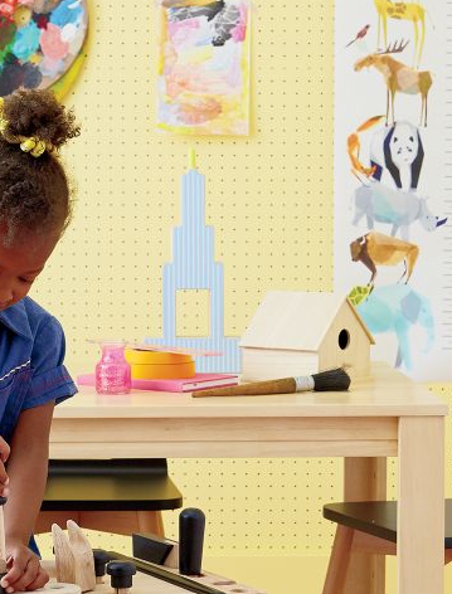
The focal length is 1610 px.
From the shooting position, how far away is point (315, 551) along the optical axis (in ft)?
14.0

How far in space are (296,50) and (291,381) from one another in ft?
4.35

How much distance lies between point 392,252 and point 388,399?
124cm

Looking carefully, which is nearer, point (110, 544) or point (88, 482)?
point (88, 482)

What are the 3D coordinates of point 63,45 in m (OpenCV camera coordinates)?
(-0.42, -0.65, 4.15)

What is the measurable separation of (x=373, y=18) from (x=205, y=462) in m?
1.24

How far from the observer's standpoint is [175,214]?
13.8ft

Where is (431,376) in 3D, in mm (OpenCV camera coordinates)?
(540, 211, 4253)

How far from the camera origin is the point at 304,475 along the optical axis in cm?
426

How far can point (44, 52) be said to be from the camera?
4.15 meters

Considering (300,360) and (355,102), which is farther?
(355,102)

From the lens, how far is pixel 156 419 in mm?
2995

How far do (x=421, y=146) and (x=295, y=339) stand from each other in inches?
44.5

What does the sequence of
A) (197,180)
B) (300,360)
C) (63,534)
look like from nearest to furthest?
1. (63,534)
2. (300,360)
3. (197,180)

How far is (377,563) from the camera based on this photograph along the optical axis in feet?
11.8

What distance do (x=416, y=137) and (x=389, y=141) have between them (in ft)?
0.23

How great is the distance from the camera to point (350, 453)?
3005 mm

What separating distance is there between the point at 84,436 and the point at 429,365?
1494 millimetres

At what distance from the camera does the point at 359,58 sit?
4205mm

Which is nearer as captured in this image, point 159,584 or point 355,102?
point 159,584

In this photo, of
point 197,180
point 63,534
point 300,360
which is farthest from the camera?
point 197,180

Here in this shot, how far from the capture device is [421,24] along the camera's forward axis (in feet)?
13.8

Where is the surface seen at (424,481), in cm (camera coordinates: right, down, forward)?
(37, 34, 298)
